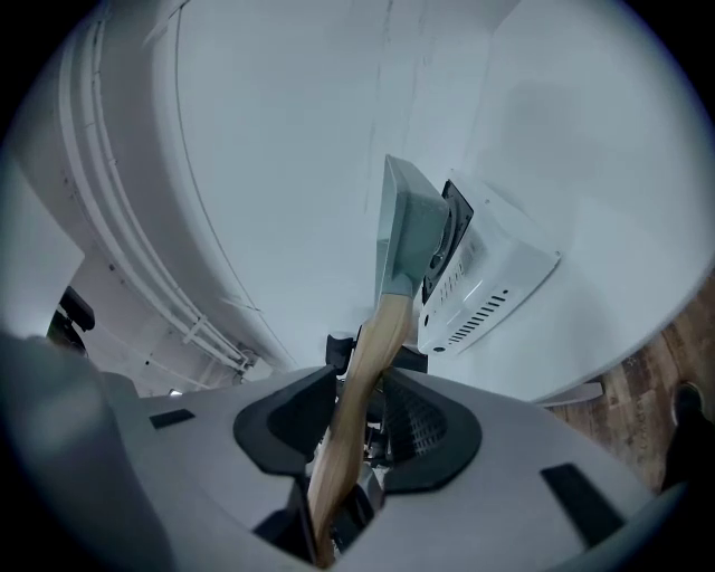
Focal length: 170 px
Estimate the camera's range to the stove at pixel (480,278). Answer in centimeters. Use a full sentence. The distance between the lens and the stove at pixel (480,278) is 15.9 cm.
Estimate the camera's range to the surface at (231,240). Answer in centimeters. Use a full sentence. The distance between the lens and the surface at (231,240) is 102.1 cm.
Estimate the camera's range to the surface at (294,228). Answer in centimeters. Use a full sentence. The distance between the lens and the surface at (294,228) is 82.1 cm.
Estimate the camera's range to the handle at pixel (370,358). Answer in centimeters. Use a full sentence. The distance between the lens and the handle at pixel (370,358) is 10.2 cm.
